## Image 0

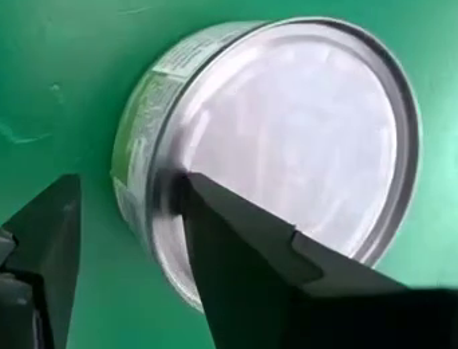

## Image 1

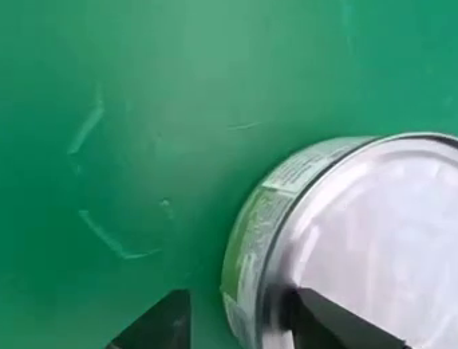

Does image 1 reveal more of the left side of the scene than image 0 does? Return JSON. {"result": "yes"}
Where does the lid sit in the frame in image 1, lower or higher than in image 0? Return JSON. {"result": "lower"}
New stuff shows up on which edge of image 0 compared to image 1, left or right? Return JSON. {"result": "right"}
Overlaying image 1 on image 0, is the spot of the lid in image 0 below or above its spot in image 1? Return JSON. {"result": "above"}
